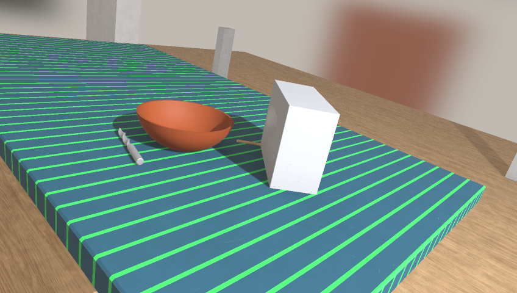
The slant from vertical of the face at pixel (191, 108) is 21 degrees.
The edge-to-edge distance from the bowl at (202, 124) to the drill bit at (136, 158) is 0.9 inches.
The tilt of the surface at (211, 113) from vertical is 21 degrees.
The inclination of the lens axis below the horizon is 21 degrees.
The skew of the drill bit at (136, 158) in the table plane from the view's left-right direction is 58 degrees.
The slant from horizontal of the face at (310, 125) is 90 degrees.
